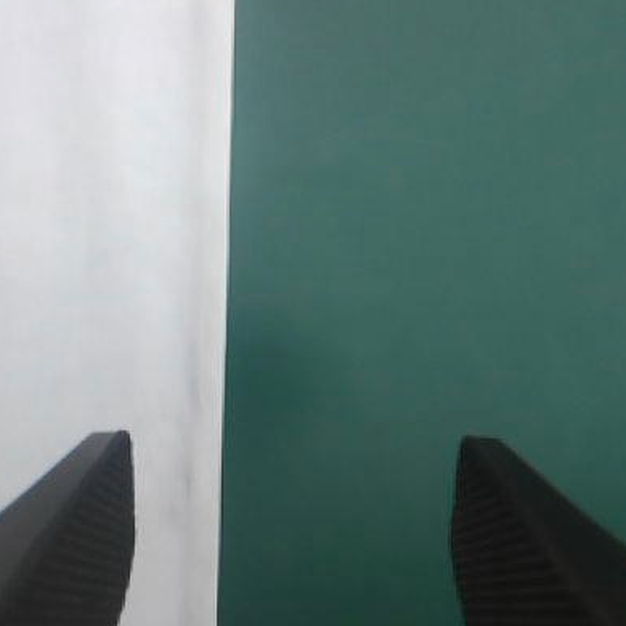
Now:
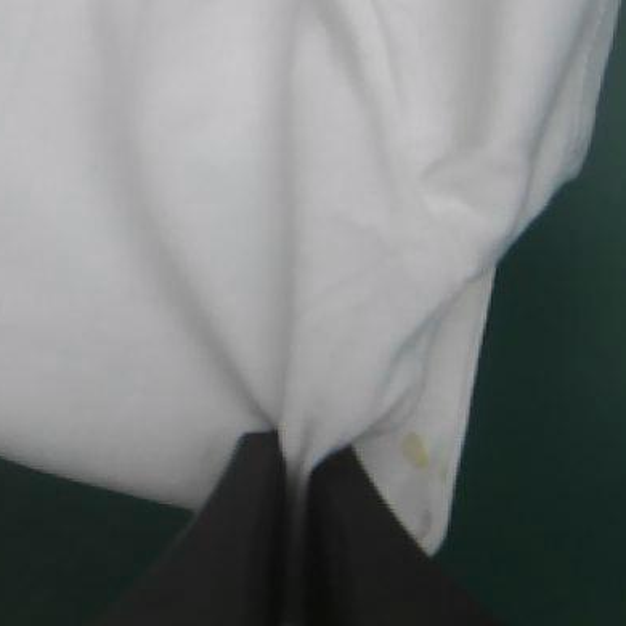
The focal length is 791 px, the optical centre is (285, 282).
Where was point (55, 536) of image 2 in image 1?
out of view
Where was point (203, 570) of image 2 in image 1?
on the gripper
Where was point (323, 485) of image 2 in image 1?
on the gripper
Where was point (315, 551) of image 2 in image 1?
on the gripper
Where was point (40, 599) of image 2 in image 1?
out of view
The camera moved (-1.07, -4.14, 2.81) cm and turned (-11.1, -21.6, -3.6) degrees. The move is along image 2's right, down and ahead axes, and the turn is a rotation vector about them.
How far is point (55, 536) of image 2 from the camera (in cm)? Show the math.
Same point in image 1: out of view, so can't triangulate
Depth by eye ~ 24.6 cm
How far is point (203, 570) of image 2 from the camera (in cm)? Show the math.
Same point in image 1: it moves with the camera, so can't triangulate
Depth by eye ~ 8.1 cm
